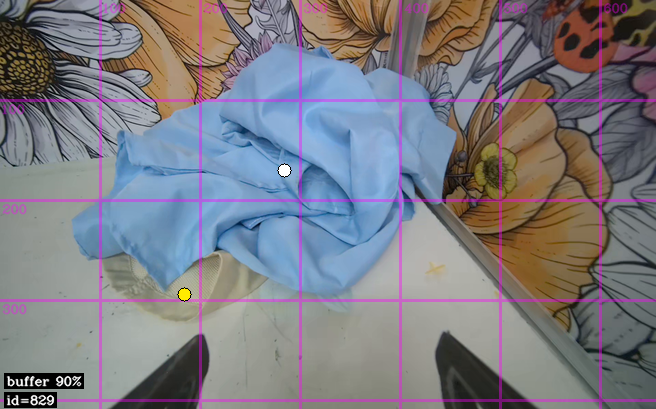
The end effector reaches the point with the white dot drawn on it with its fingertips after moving 4 centimetres left, 2 centimetres up and 18 centimetres forward.
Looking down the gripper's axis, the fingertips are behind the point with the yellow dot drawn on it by 9 centimetres.
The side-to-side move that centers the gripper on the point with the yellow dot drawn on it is 12 centimetres left.
